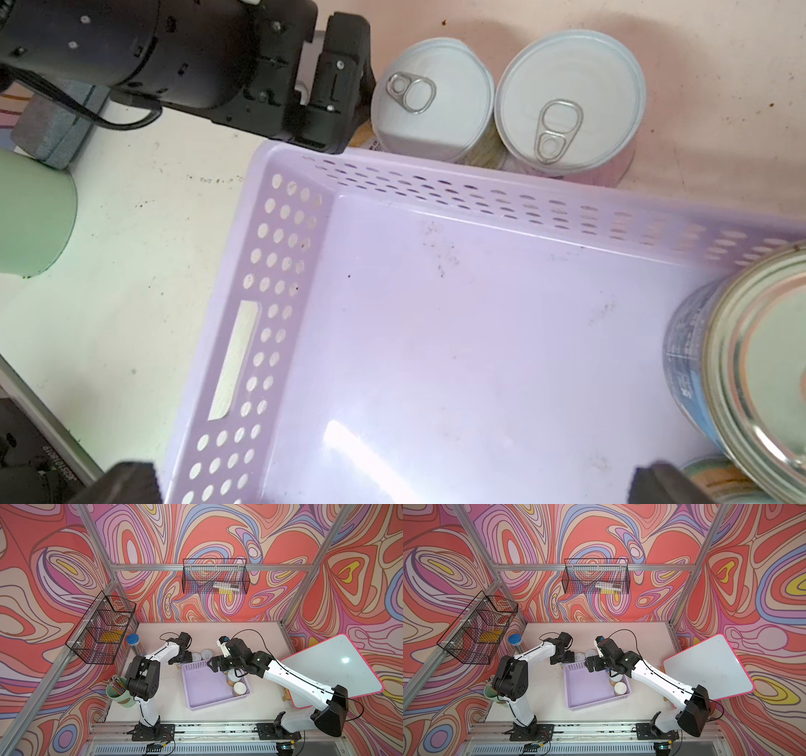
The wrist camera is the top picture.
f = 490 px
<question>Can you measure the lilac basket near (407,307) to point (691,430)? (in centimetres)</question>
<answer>approx. 17.2 cm</answer>
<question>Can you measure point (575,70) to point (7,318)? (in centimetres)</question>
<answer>approx. 54.2 cm</answer>
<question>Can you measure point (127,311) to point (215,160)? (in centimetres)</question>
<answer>approx. 14.1 cm</answer>
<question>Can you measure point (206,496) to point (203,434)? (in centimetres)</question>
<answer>approx. 3.9 cm</answer>
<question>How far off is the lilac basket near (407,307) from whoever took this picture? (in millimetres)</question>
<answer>approx. 333 mm</answer>
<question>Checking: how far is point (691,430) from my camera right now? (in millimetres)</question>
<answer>approx. 267 mm</answer>
